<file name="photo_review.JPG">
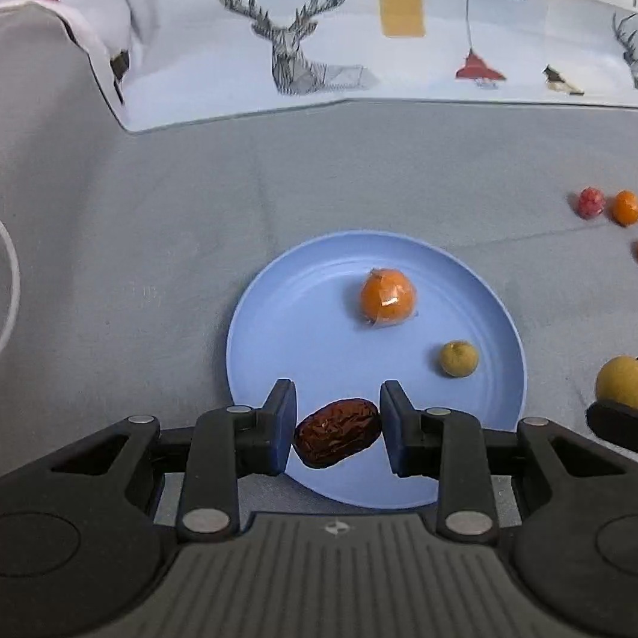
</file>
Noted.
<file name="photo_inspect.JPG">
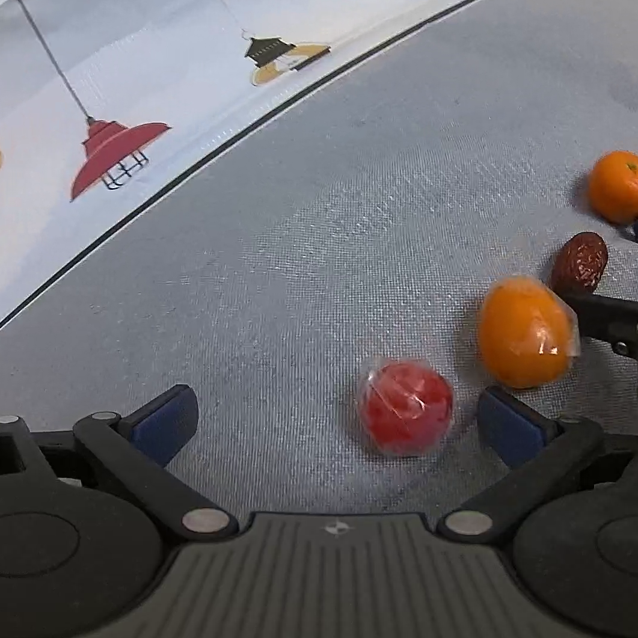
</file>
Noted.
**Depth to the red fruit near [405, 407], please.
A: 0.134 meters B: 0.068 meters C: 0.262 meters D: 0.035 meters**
A

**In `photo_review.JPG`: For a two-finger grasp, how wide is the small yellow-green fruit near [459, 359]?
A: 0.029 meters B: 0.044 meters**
A

